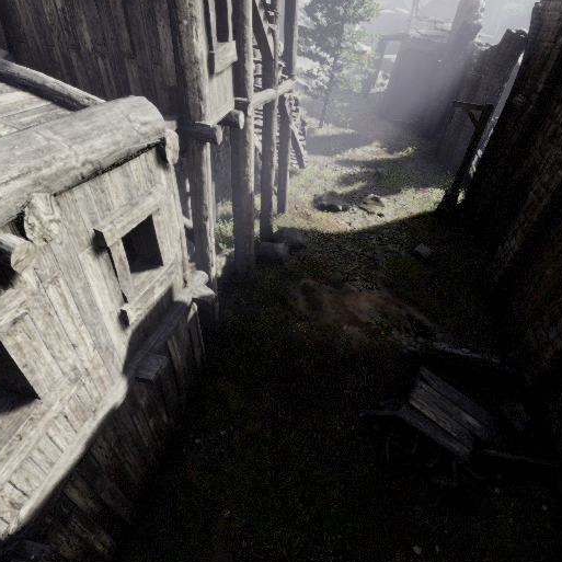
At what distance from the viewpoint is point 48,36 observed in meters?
6.44

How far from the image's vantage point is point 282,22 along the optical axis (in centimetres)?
3345

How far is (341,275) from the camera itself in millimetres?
12201

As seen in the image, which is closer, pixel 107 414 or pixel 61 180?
pixel 61 180

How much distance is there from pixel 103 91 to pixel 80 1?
47.6 inches

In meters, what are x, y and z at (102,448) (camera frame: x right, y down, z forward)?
(-2.30, 2.19, 4.57)

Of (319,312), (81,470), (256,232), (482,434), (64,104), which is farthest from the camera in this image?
(256,232)

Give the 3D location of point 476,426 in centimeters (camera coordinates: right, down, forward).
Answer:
(447, 334, 750)

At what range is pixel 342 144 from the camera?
74.7 feet

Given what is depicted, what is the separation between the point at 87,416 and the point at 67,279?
1.75 metres

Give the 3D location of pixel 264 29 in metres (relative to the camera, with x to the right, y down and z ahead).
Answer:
(-0.34, -5.89, 8.76)

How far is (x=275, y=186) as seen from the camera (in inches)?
669

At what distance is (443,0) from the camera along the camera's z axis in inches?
1810

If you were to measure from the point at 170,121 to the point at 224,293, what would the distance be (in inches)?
213

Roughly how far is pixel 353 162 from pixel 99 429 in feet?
63.9

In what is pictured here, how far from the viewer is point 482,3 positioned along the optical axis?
828 inches

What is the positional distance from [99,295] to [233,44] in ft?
19.8

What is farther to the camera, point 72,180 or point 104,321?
point 104,321

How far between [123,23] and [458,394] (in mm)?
9591

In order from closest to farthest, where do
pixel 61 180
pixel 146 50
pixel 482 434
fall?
1. pixel 61 180
2. pixel 146 50
3. pixel 482 434

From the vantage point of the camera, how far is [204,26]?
6.34 meters

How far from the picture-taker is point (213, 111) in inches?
278

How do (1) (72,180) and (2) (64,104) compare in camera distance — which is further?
(2) (64,104)
